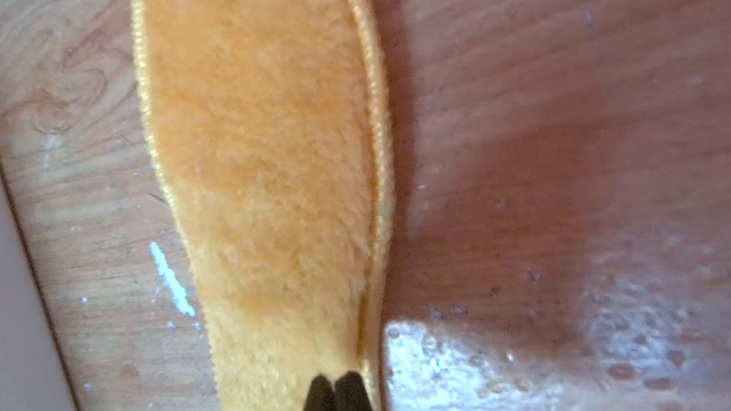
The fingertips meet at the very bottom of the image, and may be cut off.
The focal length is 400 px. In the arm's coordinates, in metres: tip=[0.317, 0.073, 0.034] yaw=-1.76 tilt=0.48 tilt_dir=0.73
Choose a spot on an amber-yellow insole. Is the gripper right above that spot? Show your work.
Amber-yellow insole: pixel (259, 59)
Going straight down, the gripper lands at: (359, 360)
Gap right in the picture ≈ -0.028 m
Gap up in the picture ≈ 0.074 m
Picture right, in the arm's axes = (cos(yaw), sin(yaw)) = (cos(-1.76), sin(-1.76)) = (-0.188, -0.982)
Picture up, in the arm's axes = (-sin(yaw), cos(yaw)) = (0.982, -0.188)
Move = gap right × picture right + gap up × picture up = -0.028 × (-0.188, -0.982) + 0.074 × (0.982, -0.188) = (0.078, 0.014) m
Goal = tip + move = (0.317, 0.073) + (0.078, 0.014) = (0.395, 0.087) m
Length of the move = √(0.078² + 0.014²) = 0.079 m
Lined up (within 0.02 m)? 0.079 ≥ 0.02, so no
